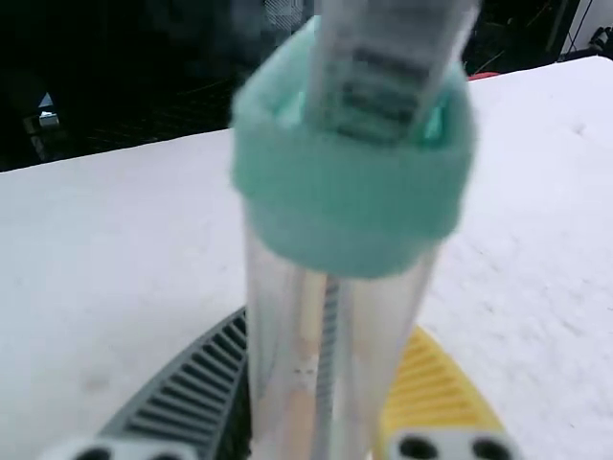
Order the spot at column 497, row 87 and the spot at column 101, row 84 by distance to the camera: which is closest? -> The nearer to the camera, of the spot at column 497, row 87 and the spot at column 101, row 84, is the spot at column 497, row 87.
Given the spot at column 13, row 389 and the spot at column 604, row 32, return the one closer to the camera. -> Between the spot at column 13, row 389 and the spot at column 604, row 32, the lens is nearest to the spot at column 13, row 389.
Quick one: depth of the spot at column 115, row 62? -> Seen from the camera, the spot at column 115, row 62 lies at a depth of 68.7 cm.
quick q: the spot at column 501, row 373 under 43 cm from the cam? True or false? -> true
